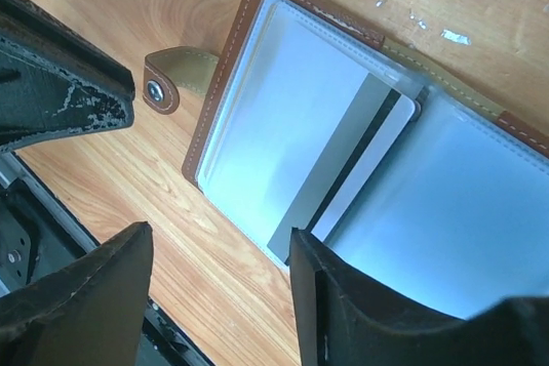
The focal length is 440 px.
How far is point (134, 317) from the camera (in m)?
0.120
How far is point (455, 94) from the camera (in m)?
0.136
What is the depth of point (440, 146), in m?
0.134
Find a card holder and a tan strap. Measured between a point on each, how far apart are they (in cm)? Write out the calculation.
Card holder: pixel (351, 148), depth ≈ 15.2 cm
Tan strap: pixel (179, 66), depth ≈ 19.2 cm
Offset across the image ≈ 7.5 cm
Depth offset = 19.2 - 15.2 = 4.0 cm
Straight-line distance = sqrt(offset across the image^2 + depth offset^2) = sqrt(7.5^2 + 4.0^2) = 8.5 cm
